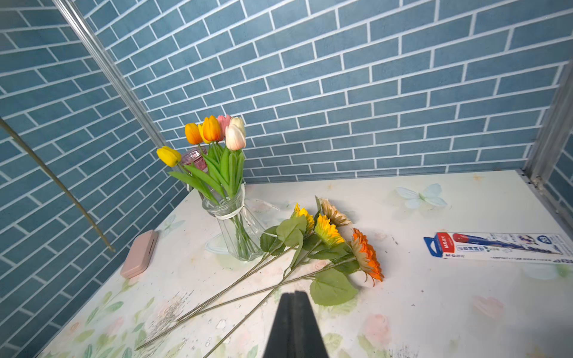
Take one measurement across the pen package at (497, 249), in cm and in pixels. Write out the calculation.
True span ~ 5.5 cm
Edges: (497, 261), (499, 232)
Span in the image = sqrt((499 - 497)**2 + (261 - 232)**2) = 29 px
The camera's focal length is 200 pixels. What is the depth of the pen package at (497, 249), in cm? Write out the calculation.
Depth = focal length * true span / span in the image = 200 * 5.5 / 29 = 37.9 cm
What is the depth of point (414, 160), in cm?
58.6
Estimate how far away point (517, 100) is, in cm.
42.6
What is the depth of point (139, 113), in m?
0.77
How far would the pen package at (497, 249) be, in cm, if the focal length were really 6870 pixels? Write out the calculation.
Depth = focal length * true span / span in the image = 6870 * 5.5 / 29 = 1302.9 cm
